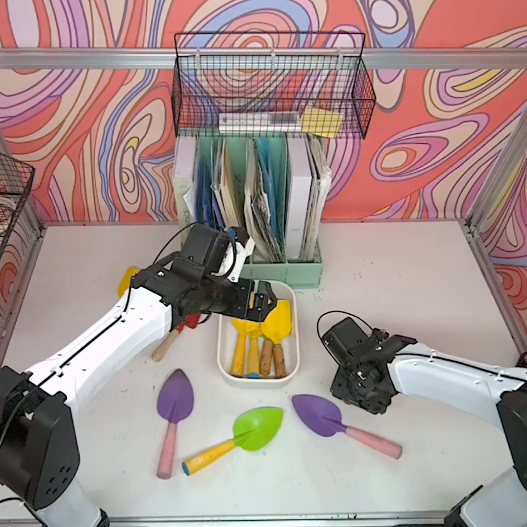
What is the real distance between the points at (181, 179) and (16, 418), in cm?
57.1
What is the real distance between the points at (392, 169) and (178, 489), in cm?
87.9
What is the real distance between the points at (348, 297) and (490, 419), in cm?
57.2
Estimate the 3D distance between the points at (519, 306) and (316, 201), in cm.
56.3
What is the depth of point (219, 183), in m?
0.945
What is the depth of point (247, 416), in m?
0.899
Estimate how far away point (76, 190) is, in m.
1.185
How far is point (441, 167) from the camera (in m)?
1.144
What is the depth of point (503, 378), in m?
0.515
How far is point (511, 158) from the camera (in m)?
1.087
